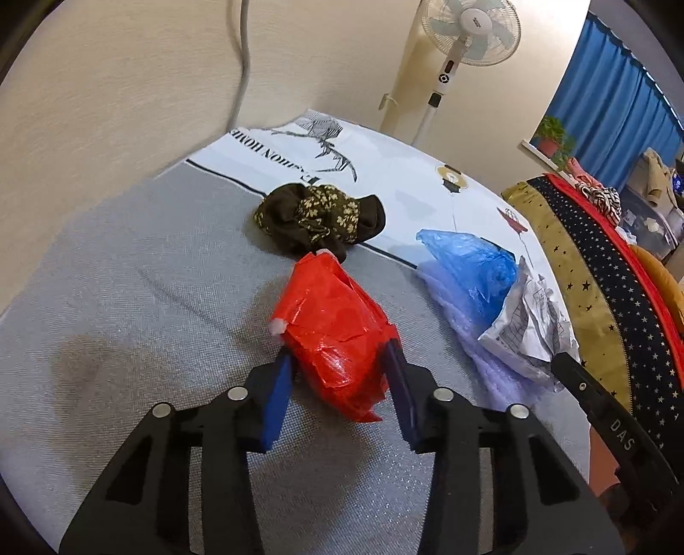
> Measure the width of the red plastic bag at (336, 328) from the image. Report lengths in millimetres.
About 67 millimetres.
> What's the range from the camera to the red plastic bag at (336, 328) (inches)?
4.5 inches or so.
